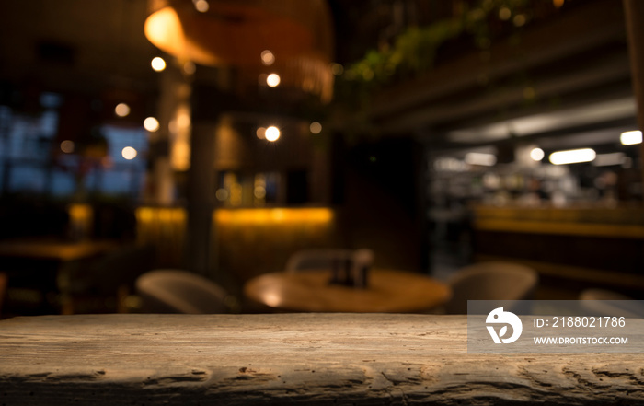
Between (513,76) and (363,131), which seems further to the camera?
(363,131)

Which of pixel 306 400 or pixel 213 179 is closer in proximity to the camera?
pixel 306 400

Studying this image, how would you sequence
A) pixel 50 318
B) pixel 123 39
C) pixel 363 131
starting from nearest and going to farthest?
pixel 50 318
pixel 363 131
pixel 123 39

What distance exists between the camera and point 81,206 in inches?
238

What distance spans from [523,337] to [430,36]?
3.67m

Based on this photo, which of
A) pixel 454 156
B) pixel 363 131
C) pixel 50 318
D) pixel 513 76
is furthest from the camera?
pixel 454 156

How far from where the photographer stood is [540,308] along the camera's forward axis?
183 inches

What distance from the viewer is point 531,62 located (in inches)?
134

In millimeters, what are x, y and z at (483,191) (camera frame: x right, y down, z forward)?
(4528, -310, 9977)

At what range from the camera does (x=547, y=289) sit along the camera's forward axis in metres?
4.94

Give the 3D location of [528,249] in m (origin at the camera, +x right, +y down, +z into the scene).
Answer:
(3.08, 0.70, 5.30)

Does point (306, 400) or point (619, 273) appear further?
point (619, 273)

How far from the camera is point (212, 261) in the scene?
189 inches

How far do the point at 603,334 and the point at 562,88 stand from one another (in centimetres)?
445

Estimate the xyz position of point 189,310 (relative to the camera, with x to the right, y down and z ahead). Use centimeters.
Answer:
(-72, 59, 194)

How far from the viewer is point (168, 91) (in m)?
6.90

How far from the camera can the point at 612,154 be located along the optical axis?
8.37 meters

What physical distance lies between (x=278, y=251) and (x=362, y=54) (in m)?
3.32

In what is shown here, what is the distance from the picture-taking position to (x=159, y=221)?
5.24m

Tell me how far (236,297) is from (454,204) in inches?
281

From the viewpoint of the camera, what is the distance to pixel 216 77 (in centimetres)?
528

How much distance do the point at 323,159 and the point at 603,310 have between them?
5.00 meters

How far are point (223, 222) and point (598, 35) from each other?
4.50 metres
